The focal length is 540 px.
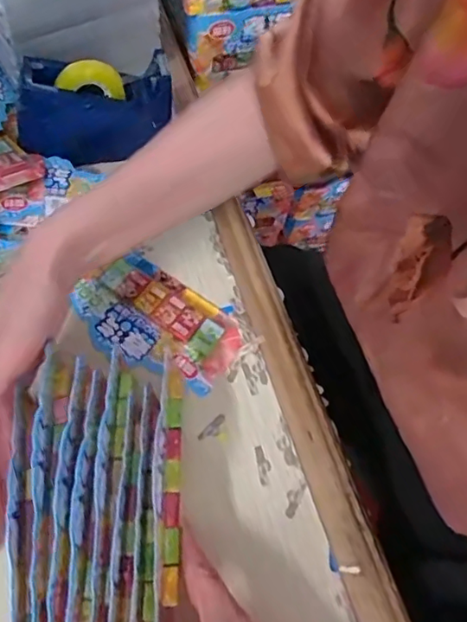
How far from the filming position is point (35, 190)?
0.433 metres

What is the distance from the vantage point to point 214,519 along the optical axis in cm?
35.4

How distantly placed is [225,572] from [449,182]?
9.69 inches

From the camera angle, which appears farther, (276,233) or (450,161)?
(276,233)

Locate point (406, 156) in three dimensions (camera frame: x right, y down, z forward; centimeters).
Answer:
(8.9, -8.2, 28.5)

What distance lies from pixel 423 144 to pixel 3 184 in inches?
12.06

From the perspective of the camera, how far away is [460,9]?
21.9 cm

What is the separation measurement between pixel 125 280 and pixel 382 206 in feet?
0.647

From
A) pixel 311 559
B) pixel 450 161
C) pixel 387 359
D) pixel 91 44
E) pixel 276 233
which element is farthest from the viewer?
pixel 276 233

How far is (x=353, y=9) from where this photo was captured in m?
0.271

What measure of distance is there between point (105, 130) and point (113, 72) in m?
0.053

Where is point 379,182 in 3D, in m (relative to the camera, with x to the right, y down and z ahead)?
(0.081, -0.073, 0.307)

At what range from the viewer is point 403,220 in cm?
29.9

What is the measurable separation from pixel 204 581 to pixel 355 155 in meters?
0.259

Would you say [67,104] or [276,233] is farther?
[276,233]

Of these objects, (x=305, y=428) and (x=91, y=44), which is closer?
(x=305, y=428)

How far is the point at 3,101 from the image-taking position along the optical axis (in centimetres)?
44.2

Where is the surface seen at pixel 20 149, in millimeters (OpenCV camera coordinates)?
(-184, -139, 434)

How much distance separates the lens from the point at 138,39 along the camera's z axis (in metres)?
0.480

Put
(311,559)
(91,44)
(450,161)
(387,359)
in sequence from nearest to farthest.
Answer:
(450,161) → (387,359) → (311,559) → (91,44)

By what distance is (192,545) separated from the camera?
0.310 meters

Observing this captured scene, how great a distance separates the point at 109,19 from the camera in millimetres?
442
